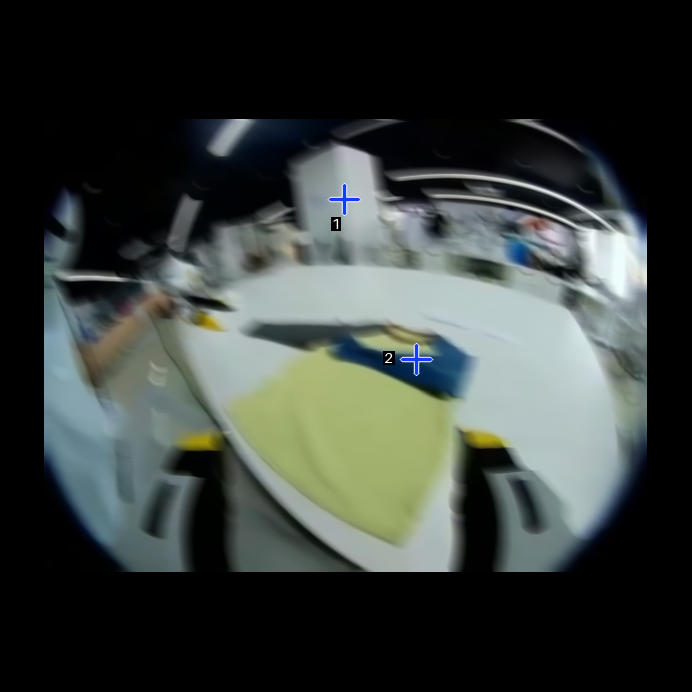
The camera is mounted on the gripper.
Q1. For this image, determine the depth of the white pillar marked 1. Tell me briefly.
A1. 232.1 centimetres or so.

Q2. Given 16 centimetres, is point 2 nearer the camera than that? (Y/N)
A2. N

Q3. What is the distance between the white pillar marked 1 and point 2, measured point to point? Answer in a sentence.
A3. That's roughly 288.8 centimetres.

